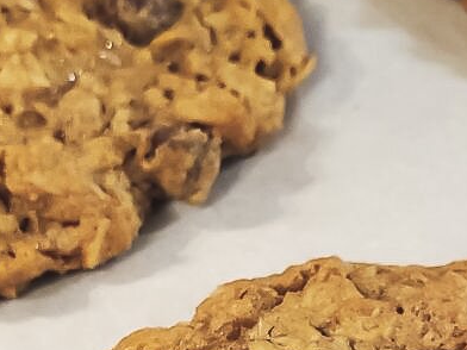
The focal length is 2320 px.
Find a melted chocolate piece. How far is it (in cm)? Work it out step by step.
Location: (138, 6)
Edge pixels: (87, 11), (180, 1)
Apparent size = √((180 - 87)² + (11 - 1)²) = 94 px
True size ≈ 1.1 cm
Depth = focal length · true size / apparent size = 2320 · 1.1 / 94 = 27.1 cm
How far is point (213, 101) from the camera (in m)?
0.27
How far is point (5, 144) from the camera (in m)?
0.26
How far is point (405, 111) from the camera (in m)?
0.29
